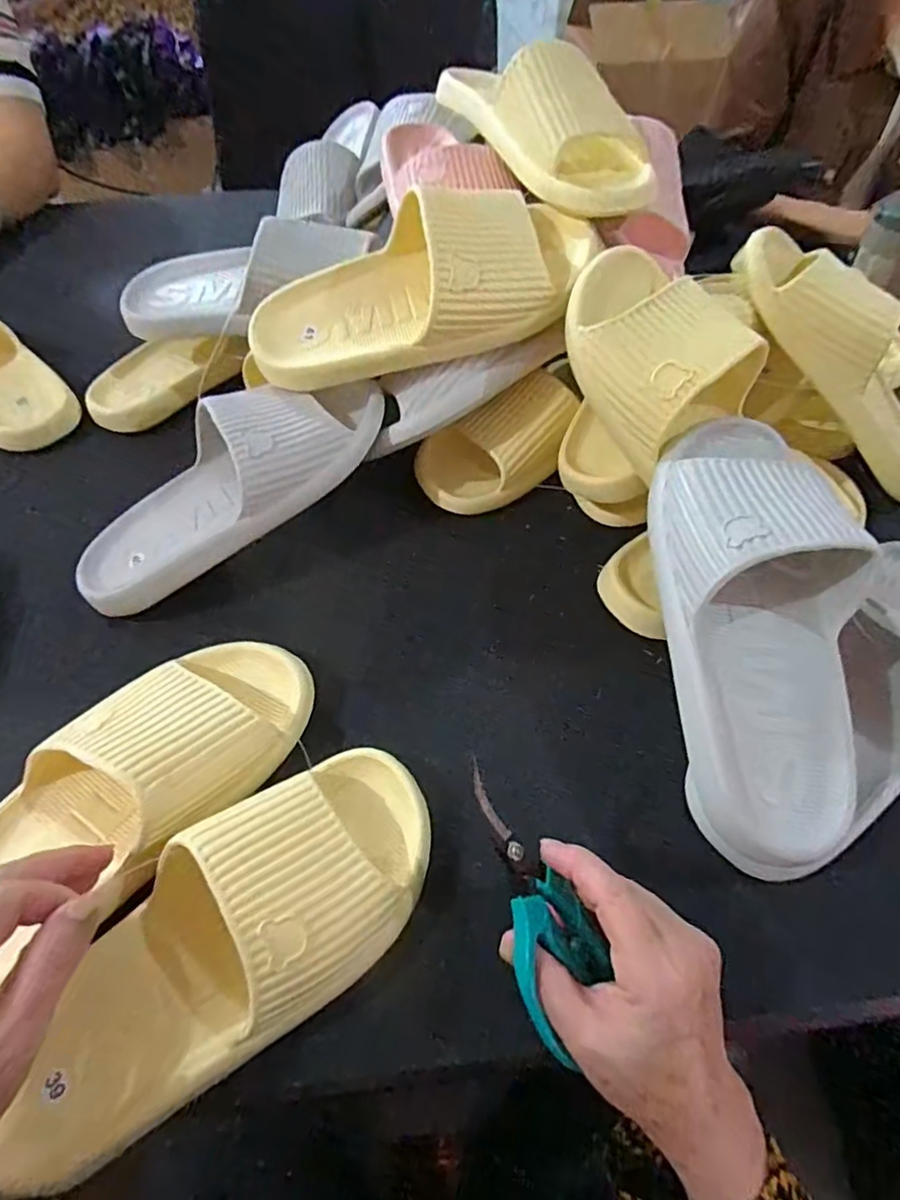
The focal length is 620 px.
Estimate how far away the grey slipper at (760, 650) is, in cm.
36.0
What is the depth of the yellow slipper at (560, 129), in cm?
49.2
